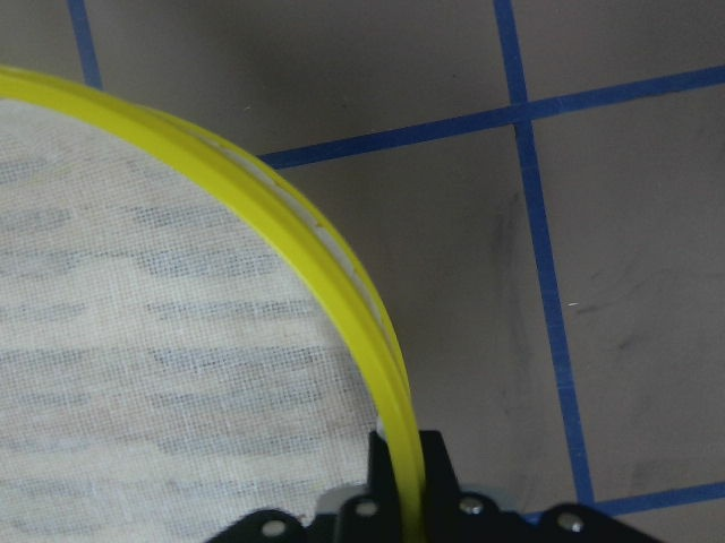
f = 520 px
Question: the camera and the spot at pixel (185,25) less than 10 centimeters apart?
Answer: No

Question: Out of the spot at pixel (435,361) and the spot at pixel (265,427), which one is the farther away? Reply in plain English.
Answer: That would be the spot at pixel (435,361).

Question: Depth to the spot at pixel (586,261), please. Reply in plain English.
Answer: It's 30.3 centimeters away.

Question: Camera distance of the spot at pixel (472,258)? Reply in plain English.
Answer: It's about 30.6 centimeters away.

